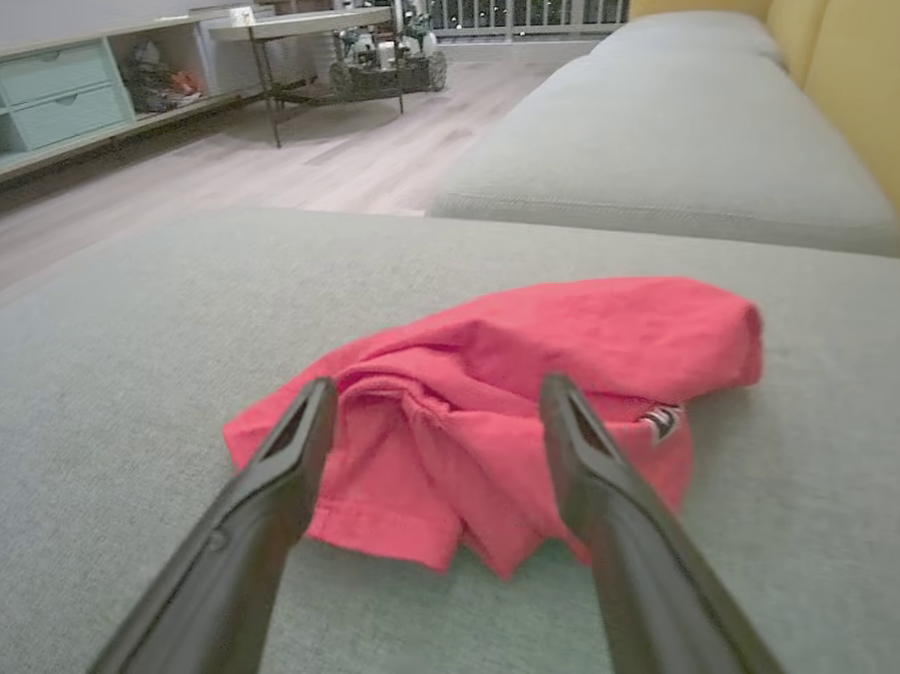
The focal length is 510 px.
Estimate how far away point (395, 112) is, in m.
2.35
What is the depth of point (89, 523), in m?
0.24
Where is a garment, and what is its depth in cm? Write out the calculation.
Position in the image: (511, 387)
Edge pixels: (475, 299), (530, 556)
Size in pixels = sqrt((530 - 475)^2 + (556 - 299)^2) = 263 px
True size: about 10.0 cm
Depth = focal length * true size / size in pixels = 510 * 10.0 / 263 = 19.4 cm
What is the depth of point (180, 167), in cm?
195.3
